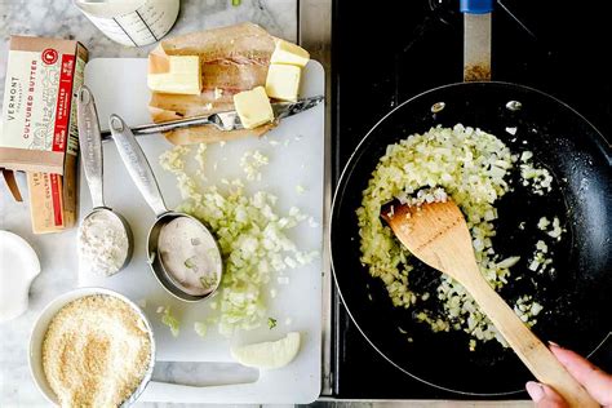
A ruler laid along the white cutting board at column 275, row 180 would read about 37.0 cm.
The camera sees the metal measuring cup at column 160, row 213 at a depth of 114.6 cm.
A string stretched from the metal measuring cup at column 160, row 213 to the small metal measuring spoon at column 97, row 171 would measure 7.4 cm.
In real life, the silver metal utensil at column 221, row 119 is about 22.5 cm long.
